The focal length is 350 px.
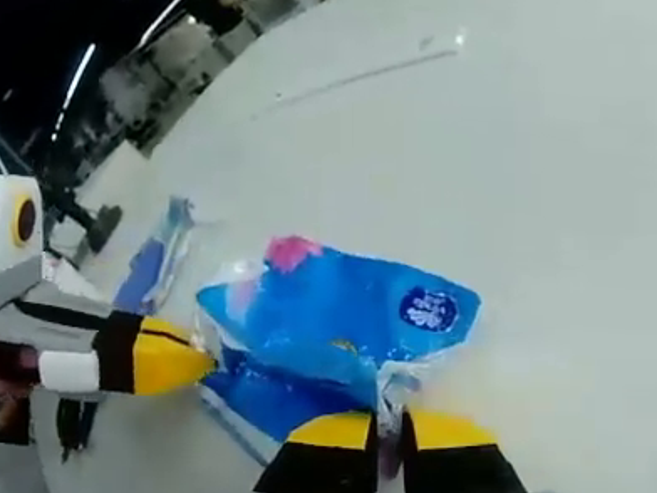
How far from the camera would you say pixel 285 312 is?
16.1cm

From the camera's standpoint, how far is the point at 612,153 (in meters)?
0.126

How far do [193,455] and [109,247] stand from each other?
0.481 m

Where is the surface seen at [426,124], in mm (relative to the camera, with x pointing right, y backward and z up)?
(63, -219, 81)

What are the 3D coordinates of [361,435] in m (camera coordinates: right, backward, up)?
(0.008, -0.091, -0.054)

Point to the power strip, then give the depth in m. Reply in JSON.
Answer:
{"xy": [367, 74], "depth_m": 0.325}

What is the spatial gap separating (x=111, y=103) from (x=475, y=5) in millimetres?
5400

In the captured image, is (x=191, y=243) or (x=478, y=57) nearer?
(x=478, y=57)

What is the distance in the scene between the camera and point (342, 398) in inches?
4.67

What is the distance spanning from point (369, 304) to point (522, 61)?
0.209 meters

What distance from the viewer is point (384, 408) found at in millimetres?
108

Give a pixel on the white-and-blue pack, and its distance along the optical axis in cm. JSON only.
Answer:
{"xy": [150, 267], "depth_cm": 31.6}

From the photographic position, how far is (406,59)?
29.7 cm

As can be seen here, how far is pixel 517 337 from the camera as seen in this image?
11.4cm

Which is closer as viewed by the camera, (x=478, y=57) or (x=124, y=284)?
(x=478, y=57)

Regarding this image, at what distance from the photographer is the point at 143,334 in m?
0.159

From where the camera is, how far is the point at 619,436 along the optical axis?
0.236 feet

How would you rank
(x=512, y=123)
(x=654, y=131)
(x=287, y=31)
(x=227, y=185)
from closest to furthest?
1. (x=654, y=131)
2. (x=512, y=123)
3. (x=227, y=185)
4. (x=287, y=31)

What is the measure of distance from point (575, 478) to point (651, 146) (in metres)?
0.153
